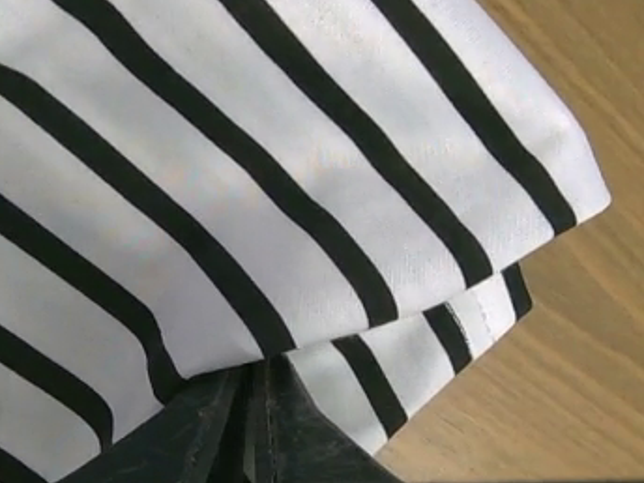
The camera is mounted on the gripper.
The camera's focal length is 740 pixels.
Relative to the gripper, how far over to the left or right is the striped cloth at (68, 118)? 29 millimetres left
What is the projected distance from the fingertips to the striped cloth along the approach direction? 18 millimetres
